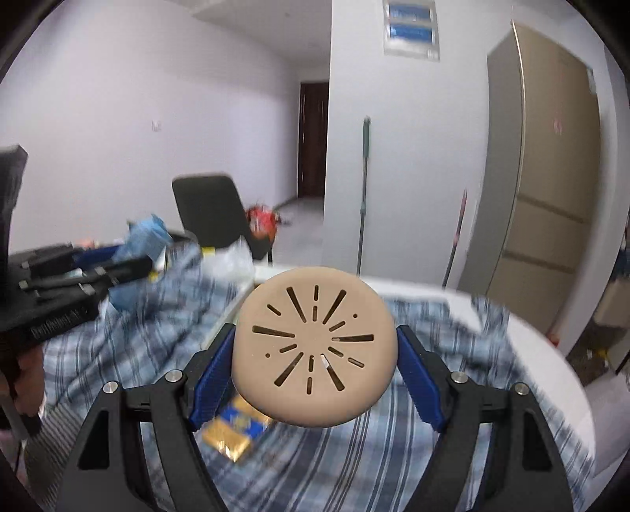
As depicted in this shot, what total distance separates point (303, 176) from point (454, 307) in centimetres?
400.1

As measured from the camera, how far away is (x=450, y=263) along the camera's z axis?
105.8cm

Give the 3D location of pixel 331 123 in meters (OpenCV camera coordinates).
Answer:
(0.105, -0.813, 1.242)

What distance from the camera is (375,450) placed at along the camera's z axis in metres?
0.207

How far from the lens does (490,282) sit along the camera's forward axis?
0.890 metres

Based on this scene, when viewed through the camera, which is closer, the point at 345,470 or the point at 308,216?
the point at 345,470

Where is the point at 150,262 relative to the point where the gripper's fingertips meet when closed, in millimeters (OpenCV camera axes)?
(-126, -37, 26)

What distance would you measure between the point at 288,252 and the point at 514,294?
1.988m

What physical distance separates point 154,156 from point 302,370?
77.37 inches

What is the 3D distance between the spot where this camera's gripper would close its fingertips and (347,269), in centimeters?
148.7

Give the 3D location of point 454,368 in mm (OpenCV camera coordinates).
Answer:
(215, 161, 300)

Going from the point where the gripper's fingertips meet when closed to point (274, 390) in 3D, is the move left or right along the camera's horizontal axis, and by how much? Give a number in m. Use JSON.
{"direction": "left", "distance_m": 0.017}

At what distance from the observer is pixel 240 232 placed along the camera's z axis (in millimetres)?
1104

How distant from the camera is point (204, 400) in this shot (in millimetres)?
68

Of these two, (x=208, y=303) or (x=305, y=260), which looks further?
(x=305, y=260)

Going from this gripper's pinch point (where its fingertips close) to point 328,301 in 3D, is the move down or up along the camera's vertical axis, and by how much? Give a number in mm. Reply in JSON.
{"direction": "up", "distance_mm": 18}

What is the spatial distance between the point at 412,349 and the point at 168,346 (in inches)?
14.03

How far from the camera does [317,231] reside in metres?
2.911

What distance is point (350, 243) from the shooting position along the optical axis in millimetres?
1523

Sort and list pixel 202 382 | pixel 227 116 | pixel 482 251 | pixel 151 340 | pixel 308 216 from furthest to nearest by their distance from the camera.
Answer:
1. pixel 308 216
2. pixel 227 116
3. pixel 482 251
4. pixel 151 340
5. pixel 202 382

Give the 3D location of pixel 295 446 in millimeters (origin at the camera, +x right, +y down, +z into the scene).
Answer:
(-21, 204, 212)

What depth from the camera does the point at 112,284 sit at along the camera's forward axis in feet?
0.390

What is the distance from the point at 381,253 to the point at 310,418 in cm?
146.4

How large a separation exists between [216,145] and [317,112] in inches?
87.73

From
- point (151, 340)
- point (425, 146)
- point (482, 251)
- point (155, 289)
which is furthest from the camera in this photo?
point (425, 146)

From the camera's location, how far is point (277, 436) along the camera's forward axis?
22.2 centimetres

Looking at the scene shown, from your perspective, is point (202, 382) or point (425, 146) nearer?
point (202, 382)
